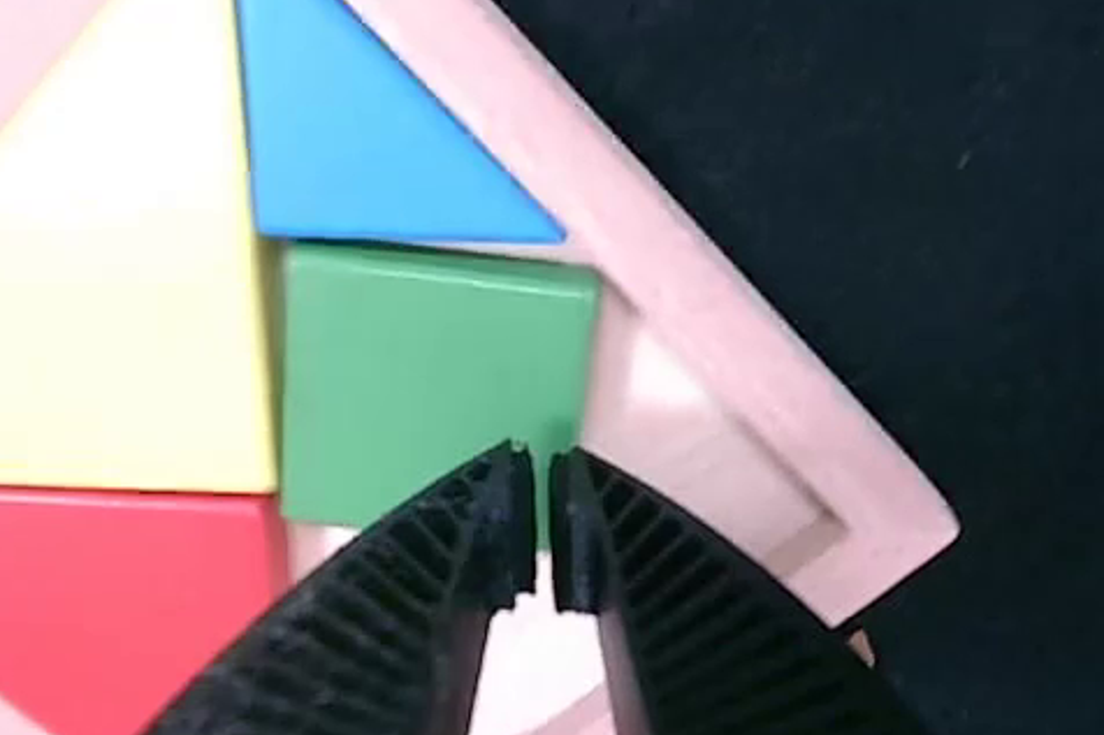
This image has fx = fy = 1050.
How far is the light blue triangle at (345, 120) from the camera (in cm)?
12.1
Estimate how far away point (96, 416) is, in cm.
13.0
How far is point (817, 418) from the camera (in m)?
0.13
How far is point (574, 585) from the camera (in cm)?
11.4
